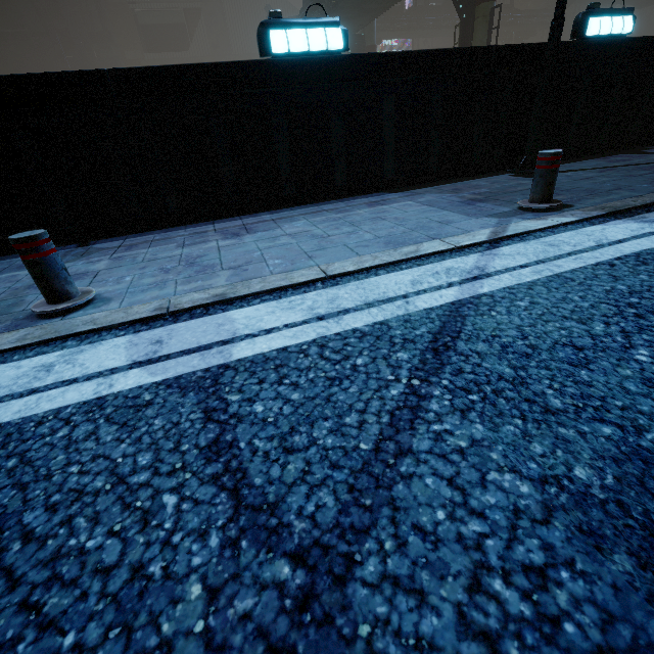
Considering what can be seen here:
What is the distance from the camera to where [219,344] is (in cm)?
197

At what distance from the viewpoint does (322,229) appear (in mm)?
4066

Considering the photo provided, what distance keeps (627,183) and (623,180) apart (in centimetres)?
26

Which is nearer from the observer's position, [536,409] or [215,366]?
[536,409]

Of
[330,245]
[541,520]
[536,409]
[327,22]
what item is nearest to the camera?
[541,520]

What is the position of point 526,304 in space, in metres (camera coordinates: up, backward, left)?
(0.14, -2.02, -1.23)

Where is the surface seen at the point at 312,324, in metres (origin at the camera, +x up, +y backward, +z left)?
(0.02, -2.07, 0.09)

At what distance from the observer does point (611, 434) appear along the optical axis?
117cm

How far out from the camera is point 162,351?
6.47 ft

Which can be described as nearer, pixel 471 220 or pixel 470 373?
pixel 470 373

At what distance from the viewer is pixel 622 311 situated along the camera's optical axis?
1.84m

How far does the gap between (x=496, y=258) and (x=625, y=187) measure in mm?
3317

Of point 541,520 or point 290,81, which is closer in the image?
point 541,520

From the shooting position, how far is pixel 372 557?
0.91 meters

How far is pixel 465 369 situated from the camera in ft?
5.09

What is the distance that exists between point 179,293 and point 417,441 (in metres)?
2.29

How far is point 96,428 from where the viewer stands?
4.79 ft

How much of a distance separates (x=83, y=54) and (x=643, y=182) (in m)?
63.0

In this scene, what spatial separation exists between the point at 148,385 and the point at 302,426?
0.90 metres

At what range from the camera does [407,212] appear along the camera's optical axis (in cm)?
440

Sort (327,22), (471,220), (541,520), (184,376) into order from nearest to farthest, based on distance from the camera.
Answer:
1. (541,520)
2. (184,376)
3. (471,220)
4. (327,22)

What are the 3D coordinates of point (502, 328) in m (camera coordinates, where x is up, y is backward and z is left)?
(-0.01, -1.81, -0.97)

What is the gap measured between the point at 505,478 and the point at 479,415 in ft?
0.91
